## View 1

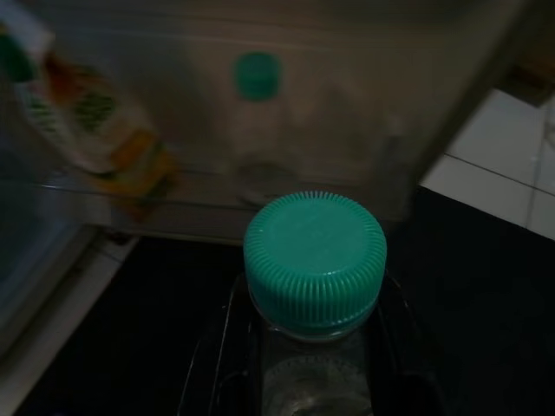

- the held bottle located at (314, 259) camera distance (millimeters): 68
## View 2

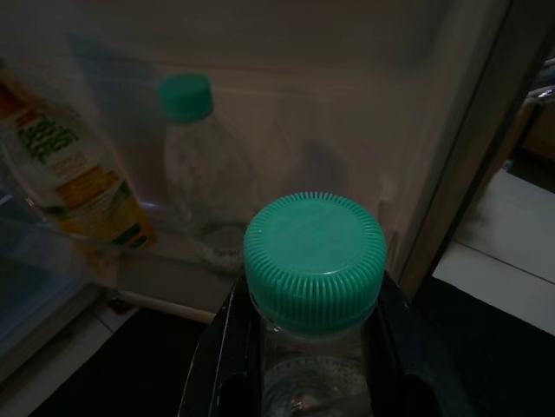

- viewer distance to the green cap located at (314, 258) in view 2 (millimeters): 67
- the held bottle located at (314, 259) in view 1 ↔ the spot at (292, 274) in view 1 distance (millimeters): 6
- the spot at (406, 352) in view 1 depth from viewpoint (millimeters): 70
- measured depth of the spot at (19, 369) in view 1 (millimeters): 482
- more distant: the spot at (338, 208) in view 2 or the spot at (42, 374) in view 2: spot at (42, 374) in view 2
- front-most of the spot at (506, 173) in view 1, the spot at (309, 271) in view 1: spot at (309, 271) in view 1
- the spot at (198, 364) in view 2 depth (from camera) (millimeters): 68
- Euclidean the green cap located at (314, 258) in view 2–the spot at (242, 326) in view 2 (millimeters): 23
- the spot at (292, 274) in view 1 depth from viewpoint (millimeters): 65
